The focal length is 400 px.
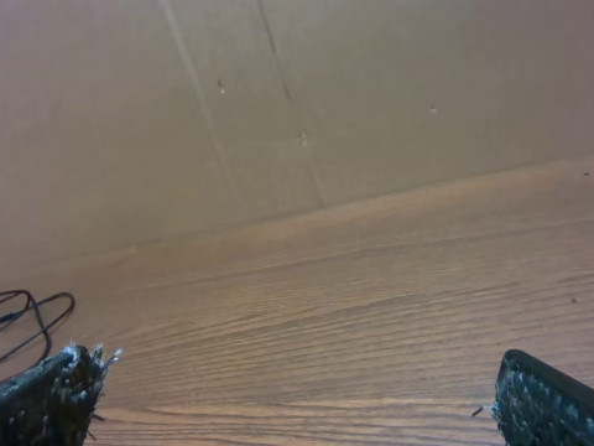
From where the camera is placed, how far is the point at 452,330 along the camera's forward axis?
0.339 meters

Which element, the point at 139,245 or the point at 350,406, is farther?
the point at 139,245

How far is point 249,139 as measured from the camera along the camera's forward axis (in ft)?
2.104

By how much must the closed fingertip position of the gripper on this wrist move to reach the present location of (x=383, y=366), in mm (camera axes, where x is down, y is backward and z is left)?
(83, -235, -70)

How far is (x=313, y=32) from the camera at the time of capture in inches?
21.54

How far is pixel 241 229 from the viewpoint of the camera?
2.249ft

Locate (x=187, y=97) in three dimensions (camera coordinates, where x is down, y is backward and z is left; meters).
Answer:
(-0.198, -0.632, 0.172)

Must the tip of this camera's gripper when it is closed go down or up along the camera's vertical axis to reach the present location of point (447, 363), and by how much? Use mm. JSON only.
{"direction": "down", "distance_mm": 75}

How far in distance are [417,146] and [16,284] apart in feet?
2.681

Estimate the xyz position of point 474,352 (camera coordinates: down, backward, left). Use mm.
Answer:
(102, -312, -140)

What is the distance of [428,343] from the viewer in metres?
0.335

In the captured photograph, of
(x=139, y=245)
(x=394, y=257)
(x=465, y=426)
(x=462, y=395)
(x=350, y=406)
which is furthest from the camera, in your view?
(x=139, y=245)

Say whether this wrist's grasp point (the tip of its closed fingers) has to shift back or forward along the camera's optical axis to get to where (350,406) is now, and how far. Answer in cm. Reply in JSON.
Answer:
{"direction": "forward", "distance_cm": 21.1}

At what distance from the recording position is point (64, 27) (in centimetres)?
62.6

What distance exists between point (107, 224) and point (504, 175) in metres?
0.707

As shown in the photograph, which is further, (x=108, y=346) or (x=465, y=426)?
(x=108, y=346)

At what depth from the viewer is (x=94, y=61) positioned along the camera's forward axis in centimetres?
64.0

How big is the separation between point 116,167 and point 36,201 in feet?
0.732

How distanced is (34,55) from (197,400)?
0.629 m

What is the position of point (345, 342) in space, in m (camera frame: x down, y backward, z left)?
(0.110, -0.369, -0.045)

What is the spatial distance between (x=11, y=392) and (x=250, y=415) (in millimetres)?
291

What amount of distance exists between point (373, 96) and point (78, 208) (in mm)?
601

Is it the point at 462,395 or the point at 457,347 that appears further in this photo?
the point at 457,347

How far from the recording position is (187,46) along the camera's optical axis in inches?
23.45

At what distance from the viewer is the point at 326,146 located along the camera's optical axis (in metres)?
0.617

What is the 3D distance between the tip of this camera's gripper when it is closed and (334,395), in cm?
25.0

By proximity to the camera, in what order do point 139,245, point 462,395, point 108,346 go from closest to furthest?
point 462,395
point 108,346
point 139,245
